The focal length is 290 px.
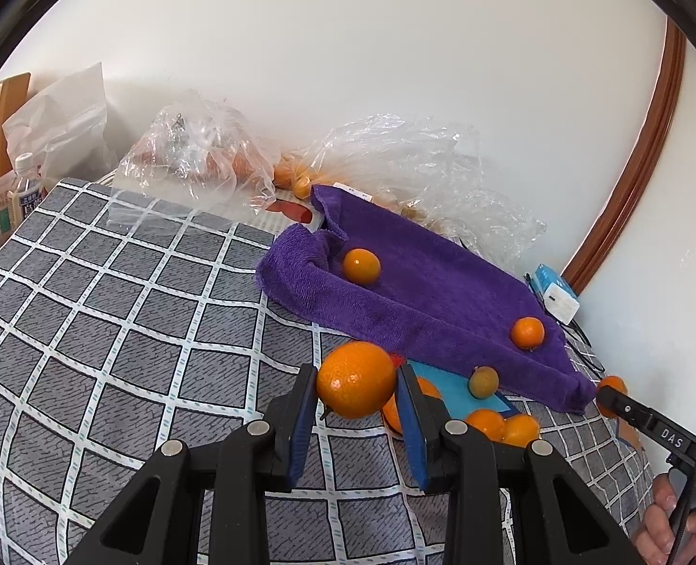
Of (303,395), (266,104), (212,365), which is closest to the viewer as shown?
(303,395)

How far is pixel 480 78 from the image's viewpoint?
0.38 metres

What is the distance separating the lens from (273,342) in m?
0.18

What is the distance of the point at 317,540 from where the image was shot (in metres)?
0.09

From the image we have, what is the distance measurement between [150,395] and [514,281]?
462 millimetres

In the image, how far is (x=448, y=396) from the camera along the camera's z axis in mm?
205

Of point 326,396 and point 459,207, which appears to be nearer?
point 326,396

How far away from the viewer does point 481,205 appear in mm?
449

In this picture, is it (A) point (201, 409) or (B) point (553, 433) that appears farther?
(B) point (553, 433)

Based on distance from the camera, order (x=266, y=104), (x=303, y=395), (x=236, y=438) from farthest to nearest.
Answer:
1. (x=266, y=104)
2. (x=303, y=395)
3. (x=236, y=438)

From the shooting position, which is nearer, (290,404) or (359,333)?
(290,404)

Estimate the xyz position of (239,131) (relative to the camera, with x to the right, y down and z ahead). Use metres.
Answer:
(-0.136, -0.191, 0.313)

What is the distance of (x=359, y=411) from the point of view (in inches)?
3.96

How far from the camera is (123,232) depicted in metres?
0.19

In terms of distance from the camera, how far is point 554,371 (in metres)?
0.23

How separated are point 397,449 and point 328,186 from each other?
0.994ft

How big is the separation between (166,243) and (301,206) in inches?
7.94

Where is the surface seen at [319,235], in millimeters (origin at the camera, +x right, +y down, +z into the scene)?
(-24, -39, 240)

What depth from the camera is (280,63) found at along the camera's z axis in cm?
35.9

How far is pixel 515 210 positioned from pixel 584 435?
1.228 ft

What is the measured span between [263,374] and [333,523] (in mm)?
91

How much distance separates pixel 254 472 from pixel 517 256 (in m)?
0.57

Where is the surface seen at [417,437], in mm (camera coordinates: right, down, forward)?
(20, 45, 75)
